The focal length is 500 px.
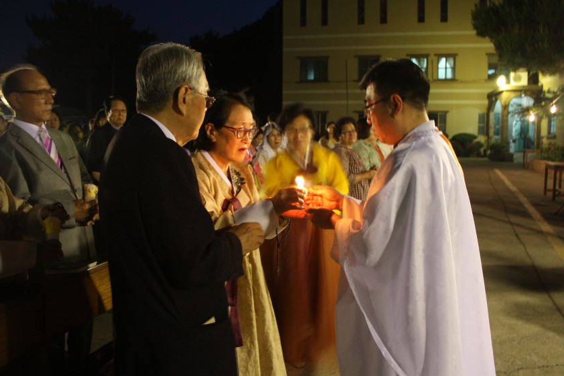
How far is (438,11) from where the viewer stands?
35.6m

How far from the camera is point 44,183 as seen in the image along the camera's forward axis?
370 cm

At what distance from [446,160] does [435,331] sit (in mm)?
818

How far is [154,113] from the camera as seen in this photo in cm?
199

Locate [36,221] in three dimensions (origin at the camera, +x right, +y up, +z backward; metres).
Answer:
(-1.41, -0.19, -2.91)

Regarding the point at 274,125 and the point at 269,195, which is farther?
the point at 274,125

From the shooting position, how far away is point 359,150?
749 centimetres

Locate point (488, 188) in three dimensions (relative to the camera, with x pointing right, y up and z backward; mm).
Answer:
(6675, 0, -16203)

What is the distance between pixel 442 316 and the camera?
235 centimetres

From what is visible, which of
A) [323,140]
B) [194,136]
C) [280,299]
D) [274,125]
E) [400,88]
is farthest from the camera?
[323,140]

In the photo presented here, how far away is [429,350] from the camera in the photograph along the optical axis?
7.77 feet

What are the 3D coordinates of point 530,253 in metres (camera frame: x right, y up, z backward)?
(3.88, -1.02, -7.80)

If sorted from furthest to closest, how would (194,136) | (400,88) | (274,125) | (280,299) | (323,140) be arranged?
(323,140) > (274,125) > (280,299) > (400,88) > (194,136)

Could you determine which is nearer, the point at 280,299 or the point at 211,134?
the point at 211,134

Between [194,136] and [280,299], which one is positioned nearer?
[194,136]

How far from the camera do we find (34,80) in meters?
3.74

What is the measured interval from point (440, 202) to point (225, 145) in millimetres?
1391

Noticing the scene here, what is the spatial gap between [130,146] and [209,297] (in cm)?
64

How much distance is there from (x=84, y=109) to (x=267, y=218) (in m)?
50.1

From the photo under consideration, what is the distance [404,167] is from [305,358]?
8.37ft

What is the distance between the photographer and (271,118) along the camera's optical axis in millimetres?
10469

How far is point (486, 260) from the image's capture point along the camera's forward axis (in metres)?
7.45

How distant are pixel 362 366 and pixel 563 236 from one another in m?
7.80
